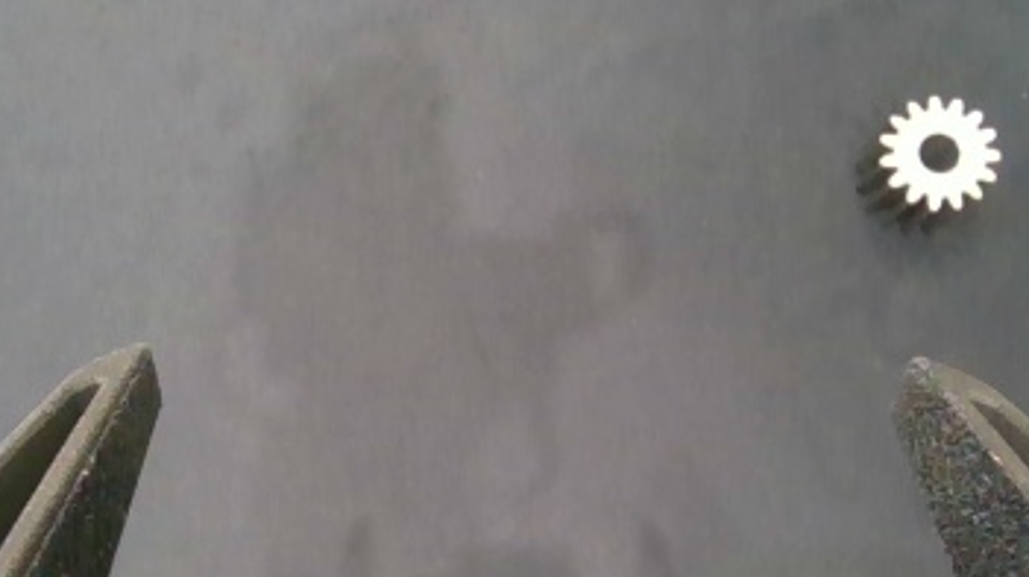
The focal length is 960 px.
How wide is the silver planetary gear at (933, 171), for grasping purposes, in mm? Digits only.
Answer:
38
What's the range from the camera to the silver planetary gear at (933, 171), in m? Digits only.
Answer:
0.336
